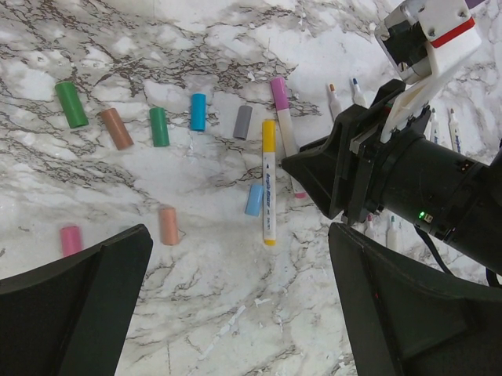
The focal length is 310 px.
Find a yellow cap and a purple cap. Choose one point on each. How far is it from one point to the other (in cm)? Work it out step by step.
Yellow cap: pixel (269, 124), depth ≈ 29.7 cm
Purple cap: pixel (278, 84), depth ≈ 30.1 cm
Gap in the image plane ≈ 4.2 cm
Depth gap = 30.1 − 29.7 = 0.4 cm
Distance = √(gap in the image plane² + depth gap²) = √(4.2² + 0.4²) = 4.2 cm
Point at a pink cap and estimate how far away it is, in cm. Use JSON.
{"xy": [70, 236], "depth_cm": 22.1}
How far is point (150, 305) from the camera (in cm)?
26.0
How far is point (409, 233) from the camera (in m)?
0.432
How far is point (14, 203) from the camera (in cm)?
20.8
